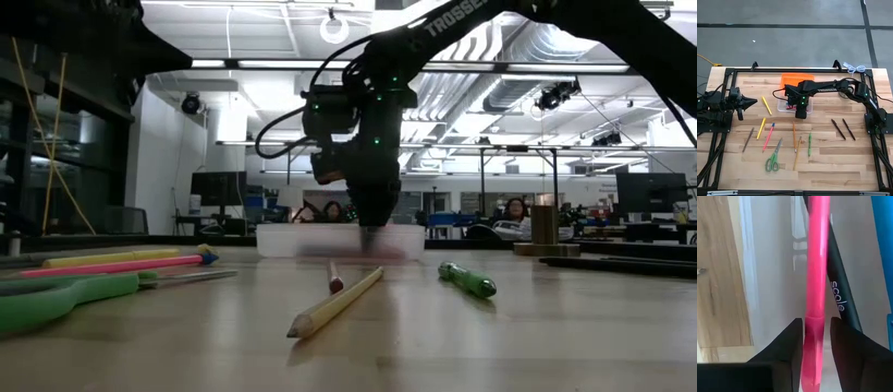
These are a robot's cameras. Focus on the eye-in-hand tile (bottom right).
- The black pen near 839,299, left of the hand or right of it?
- Right
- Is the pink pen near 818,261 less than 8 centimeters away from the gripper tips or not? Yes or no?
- Yes
